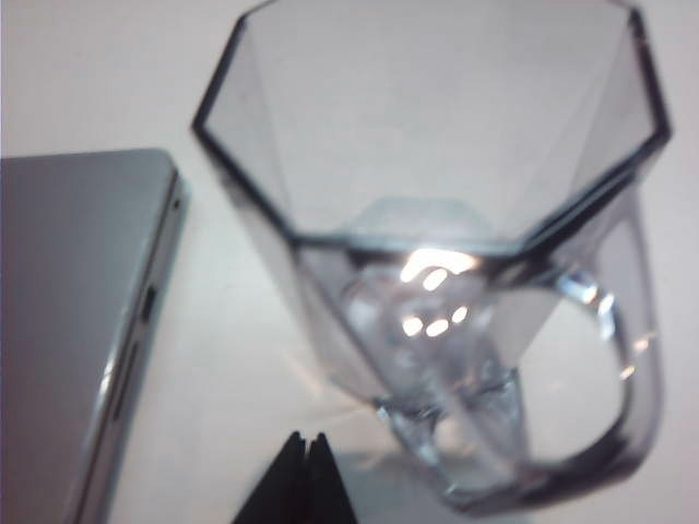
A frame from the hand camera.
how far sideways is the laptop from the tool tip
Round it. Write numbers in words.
nine centimetres to the left
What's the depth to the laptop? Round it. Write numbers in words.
nineteen centimetres
